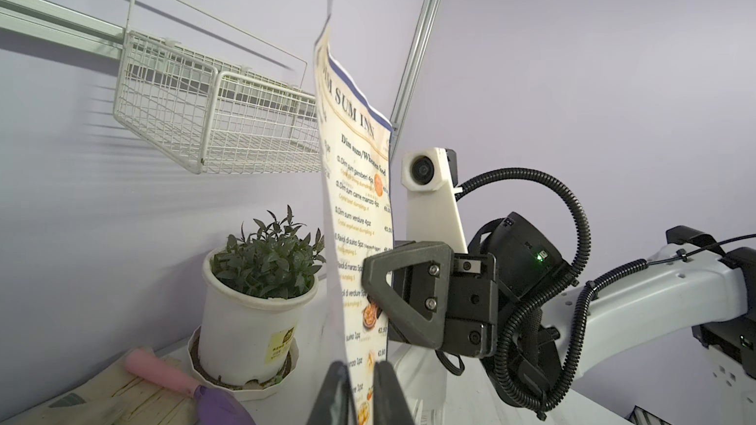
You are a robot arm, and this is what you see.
To approach the pink-purple trowel @ [208, 396] from its side facing away from the gripper, should you come in from the right or left, in the camera's view? -> left
If the centre marker had to be moved to sit on the potted plant @ [254, 309], should the marker go left or right? -> left
